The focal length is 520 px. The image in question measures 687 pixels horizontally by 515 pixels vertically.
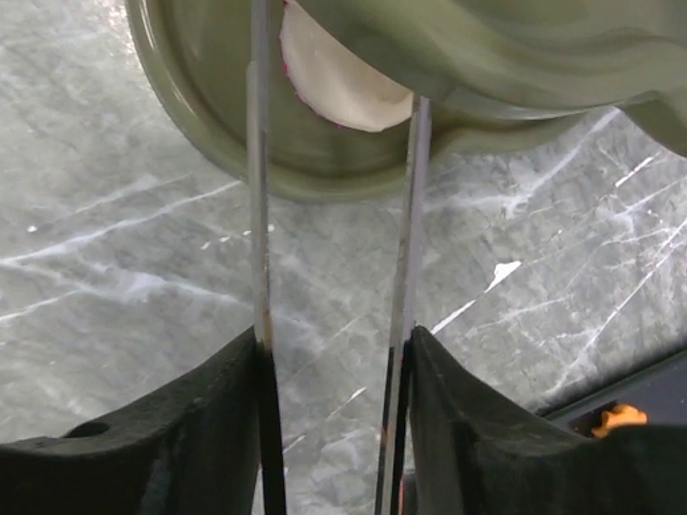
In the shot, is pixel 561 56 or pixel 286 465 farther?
pixel 286 465

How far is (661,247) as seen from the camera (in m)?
0.333

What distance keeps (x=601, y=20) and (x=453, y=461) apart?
0.089m

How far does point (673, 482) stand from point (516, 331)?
0.947ft

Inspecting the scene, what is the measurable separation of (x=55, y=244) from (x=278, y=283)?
0.095 meters

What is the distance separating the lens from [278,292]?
250mm

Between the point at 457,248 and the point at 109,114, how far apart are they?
0.177 meters

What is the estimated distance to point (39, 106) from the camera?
20.2 cm

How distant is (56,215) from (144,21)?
0.273 feet

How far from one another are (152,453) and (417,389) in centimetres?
6.5

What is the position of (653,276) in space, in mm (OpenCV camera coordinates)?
(203, 13, 336)

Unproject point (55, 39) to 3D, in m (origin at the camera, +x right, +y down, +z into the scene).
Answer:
(-0.108, -0.082, 0.200)

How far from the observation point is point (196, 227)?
0.231 metres

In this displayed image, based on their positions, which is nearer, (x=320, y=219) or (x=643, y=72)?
(x=643, y=72)

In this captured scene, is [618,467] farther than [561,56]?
No

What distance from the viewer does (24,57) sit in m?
0.198

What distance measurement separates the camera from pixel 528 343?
310mm

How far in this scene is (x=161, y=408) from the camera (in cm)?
8.7

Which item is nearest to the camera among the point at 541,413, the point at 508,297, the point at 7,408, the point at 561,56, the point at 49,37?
the point at 561,56

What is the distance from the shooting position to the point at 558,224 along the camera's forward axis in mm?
300

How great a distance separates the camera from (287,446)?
0.880 feet

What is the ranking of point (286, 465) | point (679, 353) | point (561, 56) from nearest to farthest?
point (561, 56)
point (286, 465)
point (679, 353)

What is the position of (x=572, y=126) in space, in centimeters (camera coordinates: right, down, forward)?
(12.6, -7.2, 28.5)
